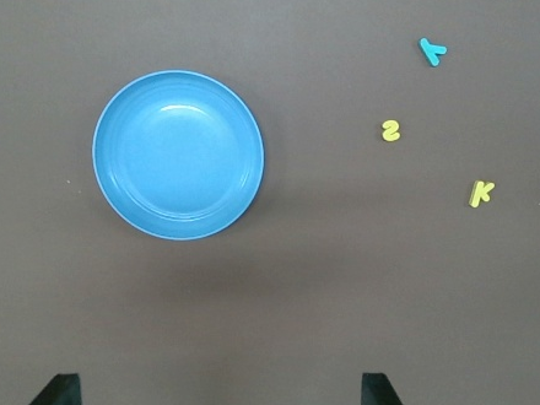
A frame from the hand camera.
Hey, how wide's the blue plate @ (177, 138)?
[A] 94 mm
[B] 197 mm
[B]

Distance of the blue plate @ (177, 138) from the lens?
[A] 250 mm
[B] 844 mm
[C] 562 mm
[D] 375 mm
[C]

